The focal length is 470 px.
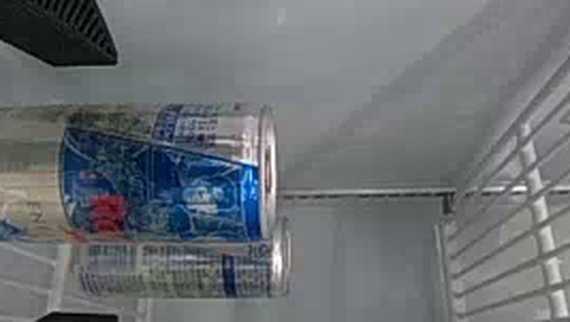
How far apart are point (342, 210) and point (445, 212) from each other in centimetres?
9.7

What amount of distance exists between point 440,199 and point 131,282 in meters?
0.292

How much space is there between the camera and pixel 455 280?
404mm

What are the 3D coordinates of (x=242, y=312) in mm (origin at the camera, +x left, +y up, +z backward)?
(40, -143, -430)

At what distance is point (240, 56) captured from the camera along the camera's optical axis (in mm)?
242

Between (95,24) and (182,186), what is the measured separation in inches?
2.68

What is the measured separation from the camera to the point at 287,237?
300 mm

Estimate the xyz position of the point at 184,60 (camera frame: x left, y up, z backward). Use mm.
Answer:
(52, 52, -245)

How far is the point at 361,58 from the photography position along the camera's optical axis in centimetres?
24.4

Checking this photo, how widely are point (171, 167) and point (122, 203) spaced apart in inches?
0.84

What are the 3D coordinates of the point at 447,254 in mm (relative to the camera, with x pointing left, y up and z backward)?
(-148, -86, -417)

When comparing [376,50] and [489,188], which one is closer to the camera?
[376,50]

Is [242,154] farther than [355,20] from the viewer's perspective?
No

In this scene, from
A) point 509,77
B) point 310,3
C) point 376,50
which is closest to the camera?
point 310,3

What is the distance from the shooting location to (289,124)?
313 mm

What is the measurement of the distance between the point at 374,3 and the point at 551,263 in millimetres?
168

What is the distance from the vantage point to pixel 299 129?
12.51 inches

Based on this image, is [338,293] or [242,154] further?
[338,293]

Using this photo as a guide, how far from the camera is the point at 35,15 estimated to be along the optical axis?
0.142 metres

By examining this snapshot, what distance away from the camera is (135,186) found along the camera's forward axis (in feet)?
0.515

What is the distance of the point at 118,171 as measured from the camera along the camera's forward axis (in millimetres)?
157

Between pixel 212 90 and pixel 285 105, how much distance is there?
4.6 cm

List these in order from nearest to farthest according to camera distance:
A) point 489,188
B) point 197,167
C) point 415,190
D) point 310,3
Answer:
point 197,167 → point 310,3 → point 489,188 → point 415,190
